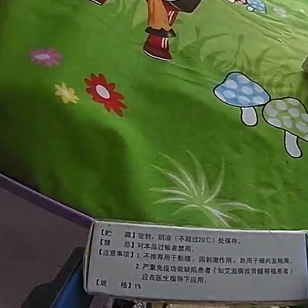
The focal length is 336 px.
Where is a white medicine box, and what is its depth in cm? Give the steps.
Pixel: (197, 266)
Endpoints: (196, 303), (200, 228)
Apparent size = √((200 − 196)² + (303 − 228)²) = 75 px
Actual size ≈ 2.3 cm
Distance from the camera = focal length × actual size / apparent size = 336 × 2.3 / 75 = 10.3 cm
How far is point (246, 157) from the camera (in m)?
0.24
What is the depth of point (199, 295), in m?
0.09
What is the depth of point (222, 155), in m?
0.23
